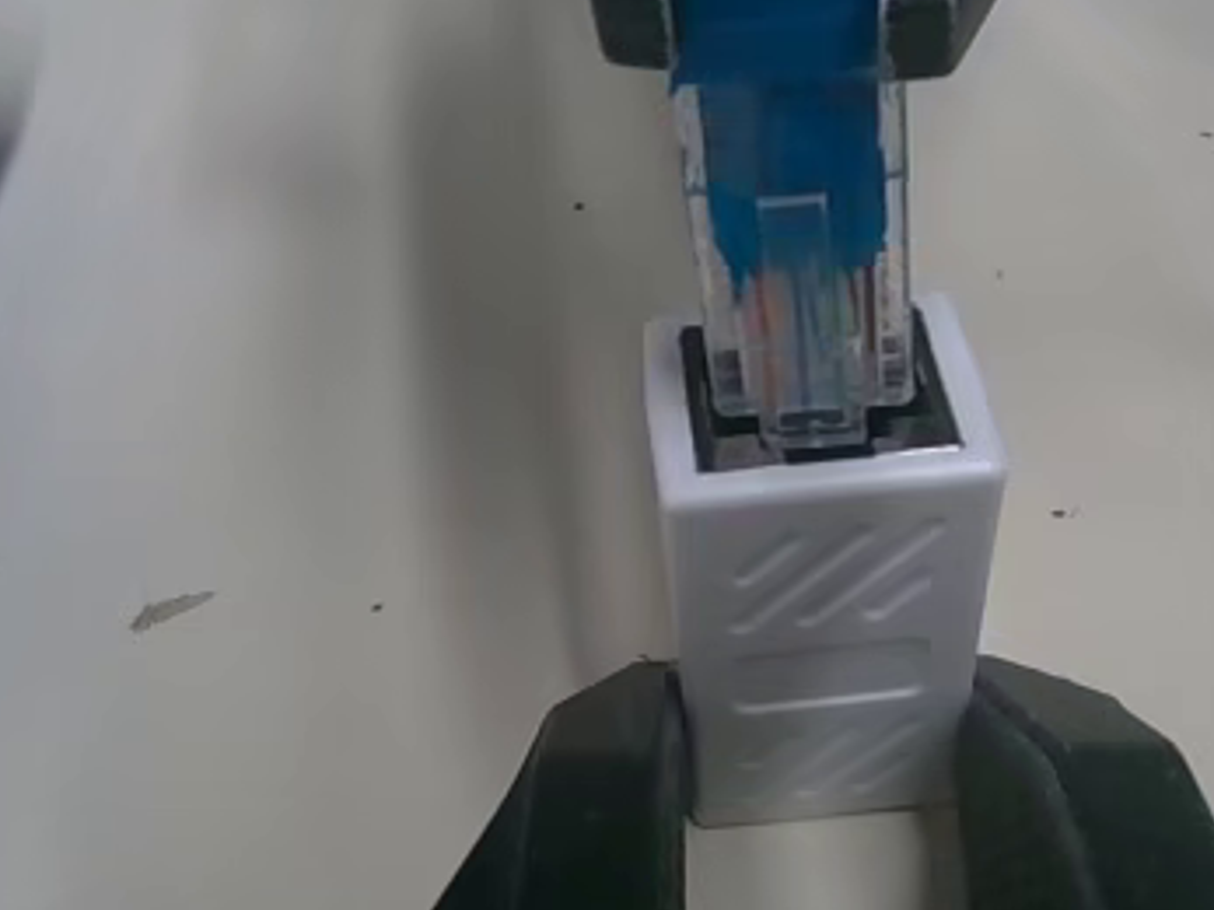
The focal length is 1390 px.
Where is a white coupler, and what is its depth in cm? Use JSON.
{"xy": [830, 575], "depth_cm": 8.6}
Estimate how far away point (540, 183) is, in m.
0.157
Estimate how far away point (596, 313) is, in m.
0.142
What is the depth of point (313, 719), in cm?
11.0
